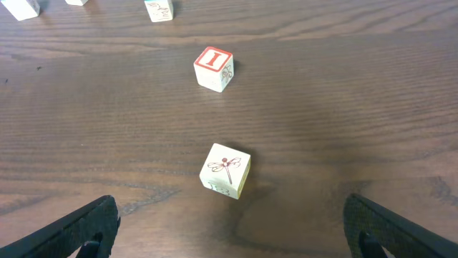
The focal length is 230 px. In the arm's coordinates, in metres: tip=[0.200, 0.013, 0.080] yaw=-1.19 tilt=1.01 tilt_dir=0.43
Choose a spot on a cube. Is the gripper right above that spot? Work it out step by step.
Cube: pixel (225, 170)
Going straight down, the gripper lands at: (236, 242)
Error right in the image ≈ -0.007 m
Error up in the image ≈ 0.045 m
Image right, in the arm's axes = (cos(yaw), sin(yaw)) = (cos(-1.19), sin(-1.19)) = (0.372, -0.928)
Image up, in the arm's axes = (-sin(yaw), cos(yaw)) = (0.928, 0.372)
Move = error right * image right + error up * image up = -0.007 * (0.372, -0.928) + 0.045 * (0.928, 0.372) = (0.039, 0.023) m
New position = tip + move = (0.200, 0.013) + (0.039, 0.023) = (0.239, 0.036) m
Distance to move = sqrt(0.039^2 + 0.023^2) = 0.045 m
Lined up (within 0.02 m)? 0.045 >= 0.02, so no
